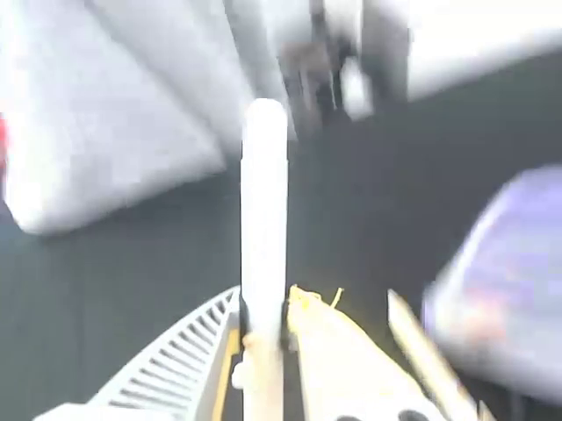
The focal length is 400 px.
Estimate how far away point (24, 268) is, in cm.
40.5
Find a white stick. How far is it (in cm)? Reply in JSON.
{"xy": [264, 145], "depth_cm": 12.0}
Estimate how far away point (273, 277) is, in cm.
12.4
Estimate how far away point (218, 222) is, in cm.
41.1
